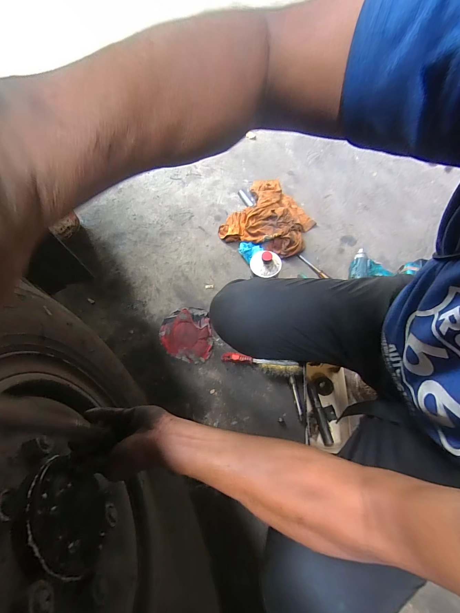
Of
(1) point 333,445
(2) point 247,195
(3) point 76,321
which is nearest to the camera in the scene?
(3) point 76,321

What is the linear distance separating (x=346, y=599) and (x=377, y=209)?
112.8 centimetres

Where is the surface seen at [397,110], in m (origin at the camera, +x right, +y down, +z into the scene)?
(0.118, -0.138, 0.182)

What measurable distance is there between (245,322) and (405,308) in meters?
0.217

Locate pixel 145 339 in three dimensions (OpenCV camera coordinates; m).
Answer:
(-0.269, 0.106, 0.828)

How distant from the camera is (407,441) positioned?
36.9 centimetres

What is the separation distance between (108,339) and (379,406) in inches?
29.49

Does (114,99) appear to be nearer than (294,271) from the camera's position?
Yes

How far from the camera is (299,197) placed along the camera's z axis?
1050mm

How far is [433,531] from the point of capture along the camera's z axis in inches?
7.64

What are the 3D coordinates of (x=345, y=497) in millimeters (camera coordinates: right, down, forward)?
(112, 186, 252)

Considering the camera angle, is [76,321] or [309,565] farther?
[76,321]

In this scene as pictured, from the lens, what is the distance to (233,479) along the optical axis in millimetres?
288

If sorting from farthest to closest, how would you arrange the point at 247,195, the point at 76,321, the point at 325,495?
the point at 247,195 → the point at 76,321 → the point at 325,495

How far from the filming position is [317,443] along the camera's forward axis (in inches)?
26.85

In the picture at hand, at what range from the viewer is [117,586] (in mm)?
341

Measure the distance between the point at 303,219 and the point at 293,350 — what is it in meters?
0.703

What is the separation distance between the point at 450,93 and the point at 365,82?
0.052m

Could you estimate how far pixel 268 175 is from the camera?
3.577 feet

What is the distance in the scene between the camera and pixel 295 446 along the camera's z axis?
1.004ft

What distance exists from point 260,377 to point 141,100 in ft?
2.351

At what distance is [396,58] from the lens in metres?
0.166

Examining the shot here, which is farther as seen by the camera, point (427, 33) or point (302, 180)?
point (302, 180)
